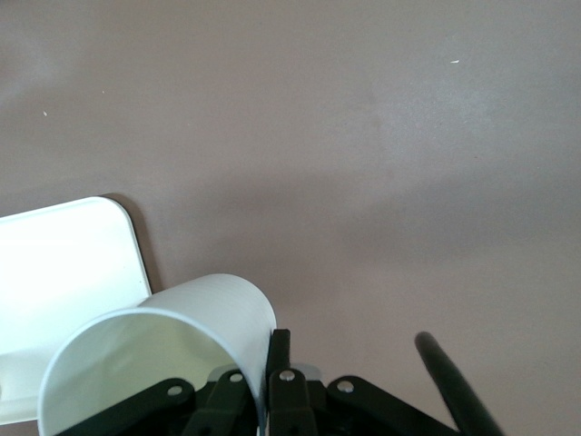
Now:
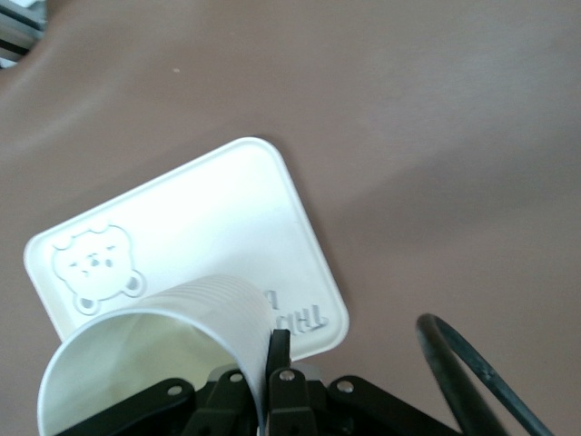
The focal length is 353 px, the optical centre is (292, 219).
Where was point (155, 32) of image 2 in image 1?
[26, 70]
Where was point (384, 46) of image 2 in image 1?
[241, 137]
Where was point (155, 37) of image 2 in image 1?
[25, 76]
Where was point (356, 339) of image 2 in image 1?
hidden
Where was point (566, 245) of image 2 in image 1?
[375, 349]
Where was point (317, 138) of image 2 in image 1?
[169, 208]
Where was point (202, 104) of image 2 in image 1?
[65, 153]
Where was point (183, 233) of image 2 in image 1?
[33, 270]
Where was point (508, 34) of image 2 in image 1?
[352, 153]
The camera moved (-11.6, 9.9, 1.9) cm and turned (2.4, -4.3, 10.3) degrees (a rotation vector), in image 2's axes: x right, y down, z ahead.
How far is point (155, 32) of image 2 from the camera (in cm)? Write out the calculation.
Same point in image 1: (26, 70)
Lens distortion: small
Corrected for the turn = (26, 70) rotated by (-2.4, 4.3, -10.3) degrees = (49, 138)
Shift in x = 49 − 155 = -106 px
Pixels from centre = 49 − 292 = -243 px
Depth = (focal length × move right − pixels from centre × move ahead) ÷ shift = (353 × (-11.6) − (-243) × 1.9) ÷ (-106) = (-4094.8 − (-461.7)) ÷ (-106) = -3633.1 ÷ (-106) = 34.3 cm
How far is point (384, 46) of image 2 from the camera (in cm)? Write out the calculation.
Same point in image 1: (241, 137)
Lens distortion: small
Corrected for the turn = (241, 137) rotated by (-2.4, 4.3, -10.3) degrees = (256, 161)
Shift in x = 256 − 384 = -128 px
Pixels from centre = 256 − 292 = -36 px
Depth = (focal length × move right − pixels from centre × move ahead) ÷ shift = (353 × (-11.6) − (-36) × 1.9) ÷ (-128) = (-4094.8 − (-68.4)) ÷ (-128) = -4026.4 ÷ (-128) = 31.5 cm
